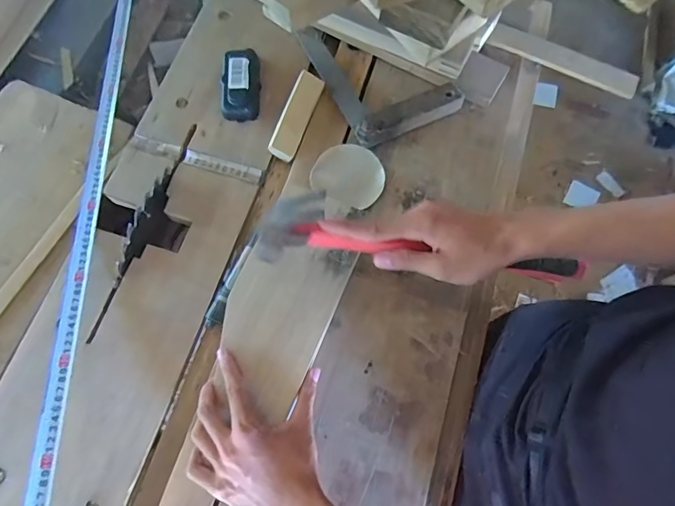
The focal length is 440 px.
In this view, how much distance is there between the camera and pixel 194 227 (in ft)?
1.836

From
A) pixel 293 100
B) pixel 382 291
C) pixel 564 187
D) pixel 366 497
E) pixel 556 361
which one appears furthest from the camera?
pixel 564 187

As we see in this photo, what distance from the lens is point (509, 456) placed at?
0.402 meters

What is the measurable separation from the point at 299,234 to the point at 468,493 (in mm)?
311

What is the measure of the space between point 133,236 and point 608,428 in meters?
0.512

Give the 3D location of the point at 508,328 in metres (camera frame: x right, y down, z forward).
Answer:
(0.201, 0.088, 0.519)

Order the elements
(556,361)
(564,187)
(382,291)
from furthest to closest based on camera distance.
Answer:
(564,187) > (382,291) > (556,361)

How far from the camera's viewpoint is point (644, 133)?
1.603m

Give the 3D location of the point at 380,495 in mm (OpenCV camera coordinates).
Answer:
(45, 255, 464)

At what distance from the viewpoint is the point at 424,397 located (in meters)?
0.490

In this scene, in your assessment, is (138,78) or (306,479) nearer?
(306,479)

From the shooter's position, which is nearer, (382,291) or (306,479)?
(306,479)

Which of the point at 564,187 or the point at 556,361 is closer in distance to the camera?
the point at 556,361

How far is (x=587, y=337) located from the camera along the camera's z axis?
37.5 cm

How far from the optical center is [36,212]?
601mm

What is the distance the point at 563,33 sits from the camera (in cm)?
151.6

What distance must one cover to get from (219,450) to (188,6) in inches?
32.59

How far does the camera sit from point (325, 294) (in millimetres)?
504

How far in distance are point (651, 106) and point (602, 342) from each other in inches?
67.15

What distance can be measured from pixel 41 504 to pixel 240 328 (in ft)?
0.813

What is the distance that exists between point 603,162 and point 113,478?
169.3cm

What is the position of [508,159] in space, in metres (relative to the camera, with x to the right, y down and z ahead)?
(0.230, -0.126, 0.596)

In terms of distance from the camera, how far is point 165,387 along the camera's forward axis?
512 mm
